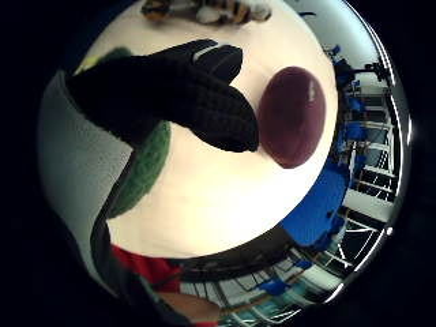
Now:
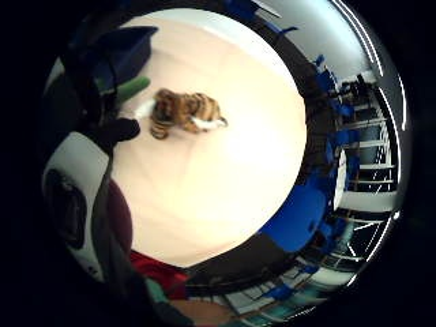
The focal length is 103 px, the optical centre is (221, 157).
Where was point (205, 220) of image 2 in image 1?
[220, 191]
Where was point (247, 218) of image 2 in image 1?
[282, 194]
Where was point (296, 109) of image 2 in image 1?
[328, 74]
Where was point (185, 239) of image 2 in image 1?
[179, 227]
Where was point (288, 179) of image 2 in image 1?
[324, 148]
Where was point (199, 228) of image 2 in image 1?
[208, 207]
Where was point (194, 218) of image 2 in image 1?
[199, 186]
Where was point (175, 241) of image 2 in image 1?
[159, 230]
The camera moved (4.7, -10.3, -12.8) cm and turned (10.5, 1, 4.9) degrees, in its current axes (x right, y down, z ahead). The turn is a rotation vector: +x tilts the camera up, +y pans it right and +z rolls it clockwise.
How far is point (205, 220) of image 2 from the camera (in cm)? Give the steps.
Same point in image 1: (220, 191)
Lens distortion: too large to triangulate
Depth ≈ 25.4 cm
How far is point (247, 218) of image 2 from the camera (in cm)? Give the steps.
Same point in image 1: (282, 194)
Lens distortion: too large to triangulate
Depth ≈ 30.3 cm
